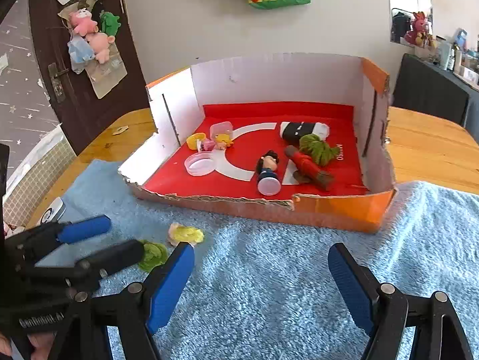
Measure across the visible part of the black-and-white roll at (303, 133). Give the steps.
True span ≈ 6.3 cm
Opposite edges: (279, 133), (328, 134)
Apparent span = √((328 - 279)² + (134 - 133)²) = 49 px
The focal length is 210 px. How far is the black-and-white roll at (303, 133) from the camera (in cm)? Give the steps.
Depth = focal length × true span / apparent span = 210 × 6.3 / 49 = 27.0 cm
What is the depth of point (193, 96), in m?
0.317
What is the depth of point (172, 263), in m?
0.087
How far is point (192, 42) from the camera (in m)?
1.057
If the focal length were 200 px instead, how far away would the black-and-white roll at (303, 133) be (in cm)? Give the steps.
Depth = focal length × true span / apparent span = 200 × 6.3 / 49 = 25.7 cm
